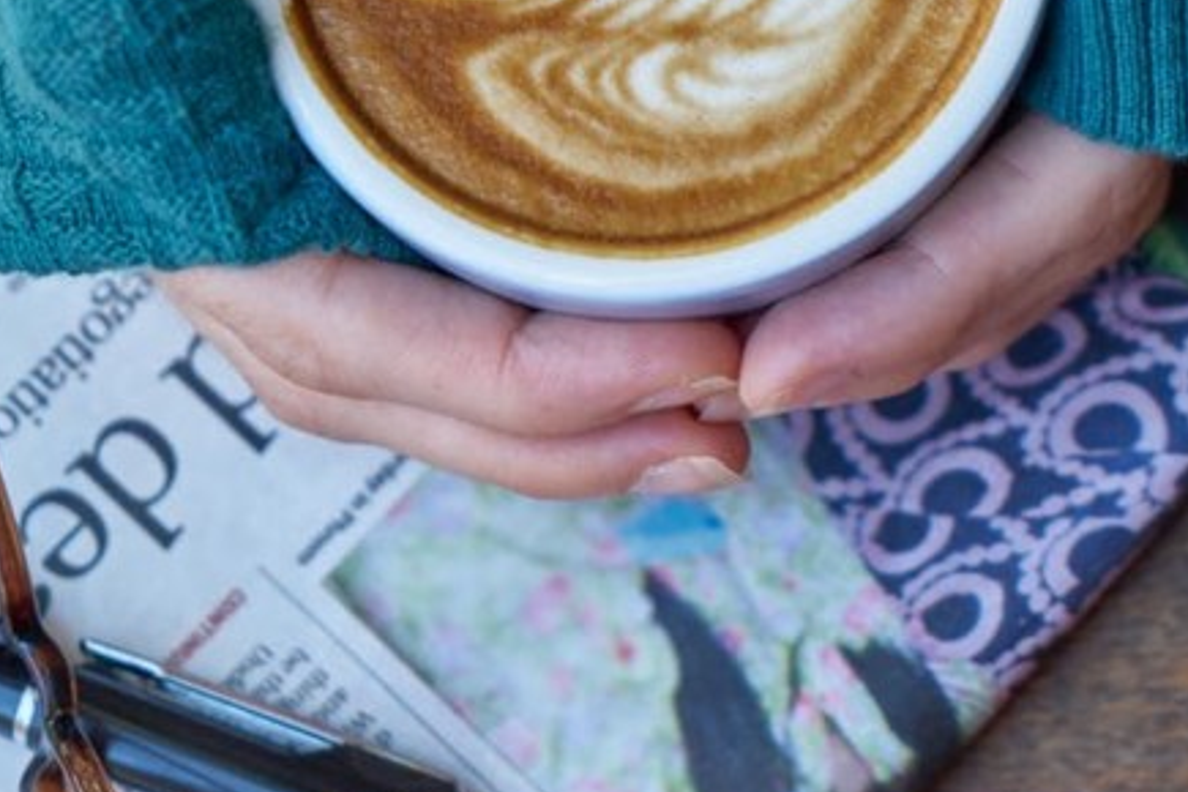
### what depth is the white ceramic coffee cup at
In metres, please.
0.356m

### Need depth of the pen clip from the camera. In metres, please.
0.411m

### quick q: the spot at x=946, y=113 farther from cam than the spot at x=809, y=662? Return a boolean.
false

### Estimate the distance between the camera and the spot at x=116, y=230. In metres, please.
0.371m

